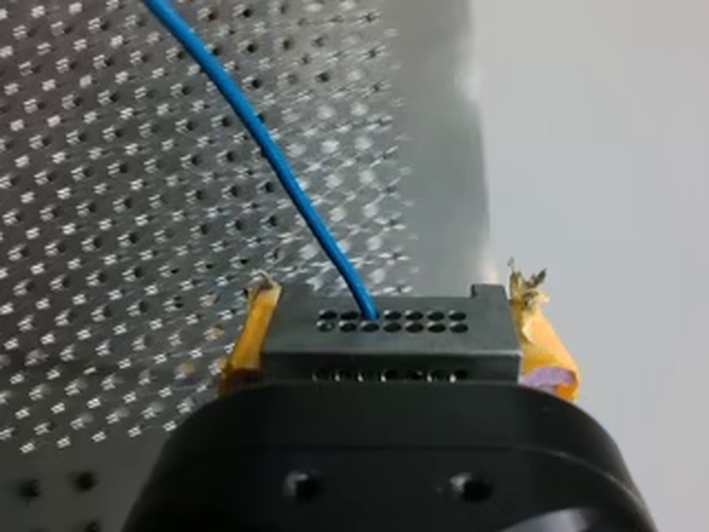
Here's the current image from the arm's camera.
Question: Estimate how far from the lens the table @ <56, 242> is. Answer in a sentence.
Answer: Its depth is about 0.410 m.

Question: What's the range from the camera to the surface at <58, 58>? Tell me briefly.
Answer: Maybe 0.404 m.

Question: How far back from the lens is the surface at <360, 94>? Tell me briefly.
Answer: Depth: 0.413 m.

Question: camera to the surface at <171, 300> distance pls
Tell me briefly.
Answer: Depth: 0.414 m.

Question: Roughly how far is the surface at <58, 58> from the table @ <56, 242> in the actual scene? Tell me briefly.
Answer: Estimated: 0.107 m.

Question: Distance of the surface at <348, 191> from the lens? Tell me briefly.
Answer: Roughly 0.417 m from the viewpoint.

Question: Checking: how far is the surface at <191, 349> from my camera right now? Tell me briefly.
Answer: Estimated at 0.415 m.

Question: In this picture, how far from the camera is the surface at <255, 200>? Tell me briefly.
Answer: About 0.413 m.

